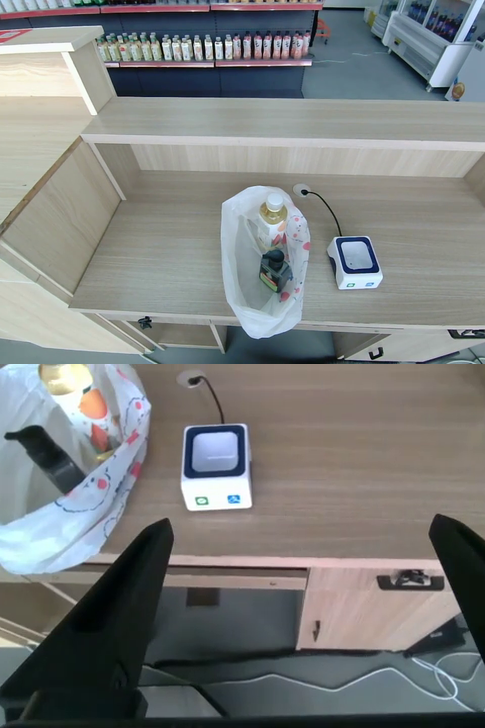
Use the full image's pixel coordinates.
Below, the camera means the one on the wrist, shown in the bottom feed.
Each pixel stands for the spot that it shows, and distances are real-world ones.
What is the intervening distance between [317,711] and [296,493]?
77.2 centimetres

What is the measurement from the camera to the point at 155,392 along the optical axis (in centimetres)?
65.8

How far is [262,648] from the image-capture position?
106.9 cm

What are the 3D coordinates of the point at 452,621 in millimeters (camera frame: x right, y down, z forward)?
(719, 259, 1061)

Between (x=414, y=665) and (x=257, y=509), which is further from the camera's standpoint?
(x=414, y=665)

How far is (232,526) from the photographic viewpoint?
475mm

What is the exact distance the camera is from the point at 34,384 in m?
0.55

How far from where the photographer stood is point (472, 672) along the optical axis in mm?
1004

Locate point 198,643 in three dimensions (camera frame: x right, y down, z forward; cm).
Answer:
(-14.0, 31.9, 109.8)

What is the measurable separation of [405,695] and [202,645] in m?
0.66

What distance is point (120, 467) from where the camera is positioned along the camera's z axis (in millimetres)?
473

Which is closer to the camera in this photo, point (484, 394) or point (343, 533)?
point (343, 533)

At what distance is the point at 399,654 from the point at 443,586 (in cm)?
65.1

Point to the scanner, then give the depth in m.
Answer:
(216, 465), 0.461 m

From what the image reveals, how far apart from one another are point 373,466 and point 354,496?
0.07 m

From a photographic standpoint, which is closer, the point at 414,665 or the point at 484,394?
the point at 484,394

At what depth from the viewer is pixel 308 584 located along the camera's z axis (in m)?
0.56

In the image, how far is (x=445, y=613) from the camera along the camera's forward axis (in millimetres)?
664
